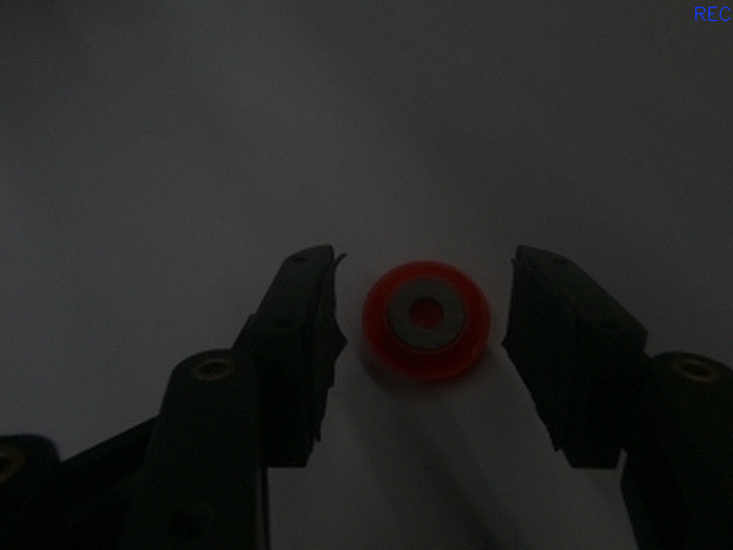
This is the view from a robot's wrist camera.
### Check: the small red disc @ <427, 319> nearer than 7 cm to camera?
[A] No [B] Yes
A

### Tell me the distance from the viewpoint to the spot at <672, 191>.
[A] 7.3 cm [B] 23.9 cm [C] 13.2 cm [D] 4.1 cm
C

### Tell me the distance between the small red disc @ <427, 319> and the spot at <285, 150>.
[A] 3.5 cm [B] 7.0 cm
B

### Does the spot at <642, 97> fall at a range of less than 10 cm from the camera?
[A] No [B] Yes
A

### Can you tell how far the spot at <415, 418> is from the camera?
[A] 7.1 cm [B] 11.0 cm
B

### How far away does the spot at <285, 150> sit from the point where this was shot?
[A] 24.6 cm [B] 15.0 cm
B

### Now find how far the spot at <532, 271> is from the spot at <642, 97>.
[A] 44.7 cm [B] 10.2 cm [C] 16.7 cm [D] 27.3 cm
B

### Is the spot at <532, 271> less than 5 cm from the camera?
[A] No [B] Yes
A

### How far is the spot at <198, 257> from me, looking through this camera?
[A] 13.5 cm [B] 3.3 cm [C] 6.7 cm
A

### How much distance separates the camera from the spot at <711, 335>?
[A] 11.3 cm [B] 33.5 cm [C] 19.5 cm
A

